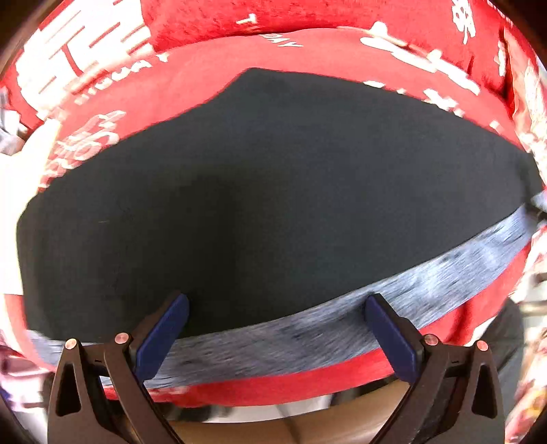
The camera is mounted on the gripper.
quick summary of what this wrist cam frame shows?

A black piece of fabric with a speckled grey section along its lower edge lies on red cloth with white markings, with two open gripper fingers reaching in from the bottom.

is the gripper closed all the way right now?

No, its two fingers are spread well apart.

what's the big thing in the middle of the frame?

a piece of black fabric

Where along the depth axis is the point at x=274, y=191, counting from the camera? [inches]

4.5 inches.

